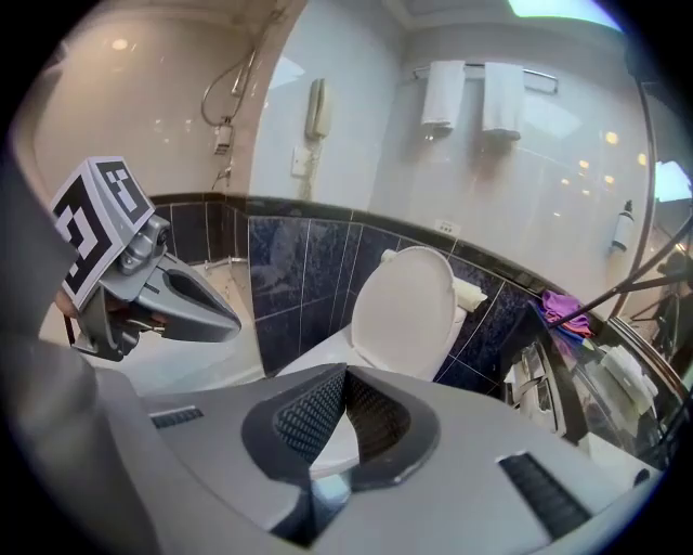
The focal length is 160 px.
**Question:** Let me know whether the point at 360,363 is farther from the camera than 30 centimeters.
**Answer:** yes

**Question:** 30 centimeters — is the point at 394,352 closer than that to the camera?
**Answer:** no

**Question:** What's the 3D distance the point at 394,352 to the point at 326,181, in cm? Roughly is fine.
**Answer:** 69

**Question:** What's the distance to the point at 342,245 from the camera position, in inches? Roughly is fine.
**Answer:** 32

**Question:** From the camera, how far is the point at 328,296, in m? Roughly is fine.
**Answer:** 0.91

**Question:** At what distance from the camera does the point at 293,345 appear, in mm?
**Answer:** 879

